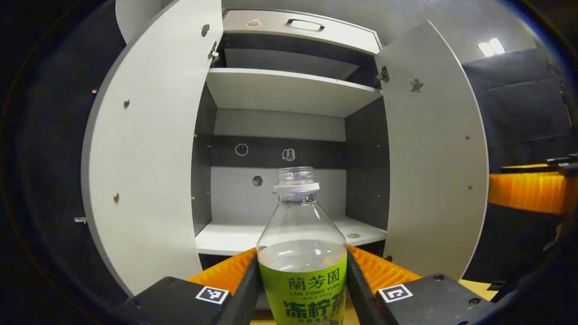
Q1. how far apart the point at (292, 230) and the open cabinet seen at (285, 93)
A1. 19.3 inches.

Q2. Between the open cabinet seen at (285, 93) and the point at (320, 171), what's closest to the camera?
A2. The open cabinet seen at (285, 93).

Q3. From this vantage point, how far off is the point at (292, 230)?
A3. 4.2 inches.

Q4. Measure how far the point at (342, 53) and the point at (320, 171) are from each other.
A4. 18.9 inches.

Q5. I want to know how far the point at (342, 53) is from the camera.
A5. 18.9 inches.

